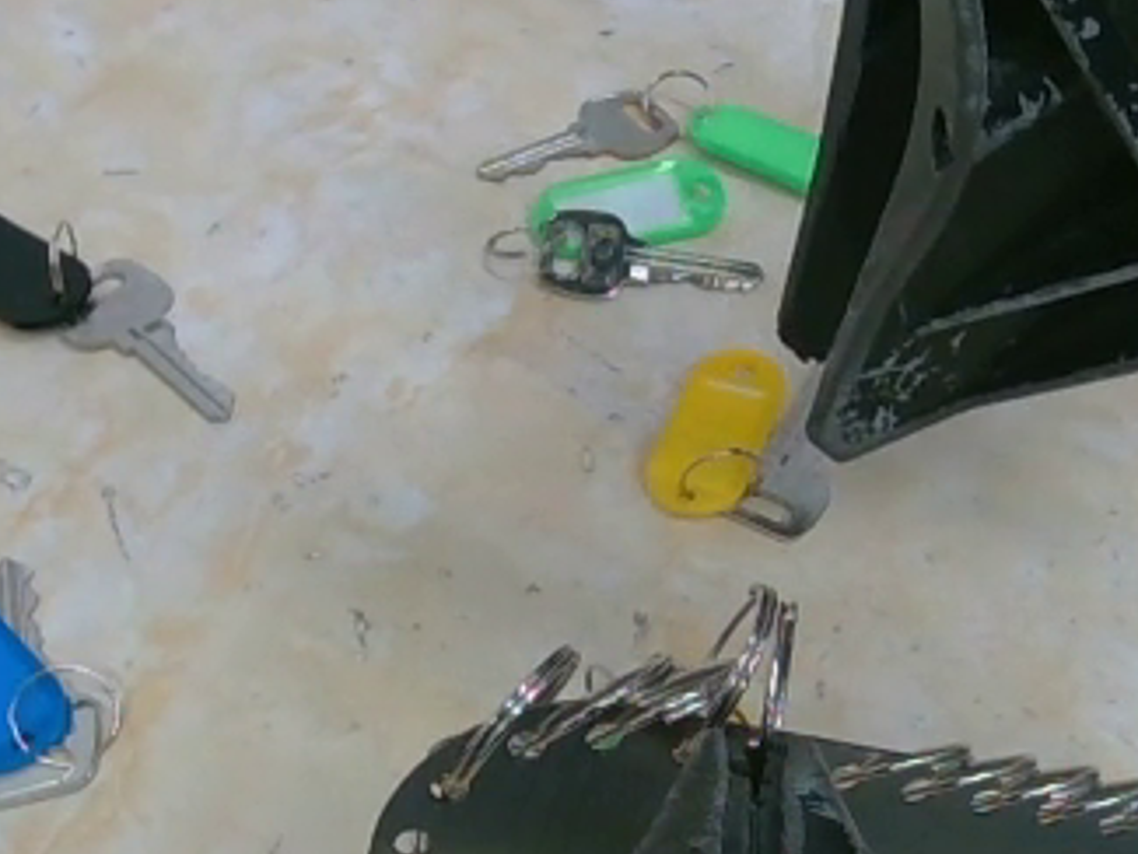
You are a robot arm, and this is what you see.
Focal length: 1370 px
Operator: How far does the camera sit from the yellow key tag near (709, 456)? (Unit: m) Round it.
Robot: around 0.30 m
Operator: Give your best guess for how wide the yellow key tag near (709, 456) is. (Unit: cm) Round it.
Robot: around 2 cm
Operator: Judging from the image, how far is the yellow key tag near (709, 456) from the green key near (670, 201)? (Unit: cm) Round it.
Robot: around 8 cm
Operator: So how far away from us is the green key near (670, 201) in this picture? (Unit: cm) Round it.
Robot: around 33 cm
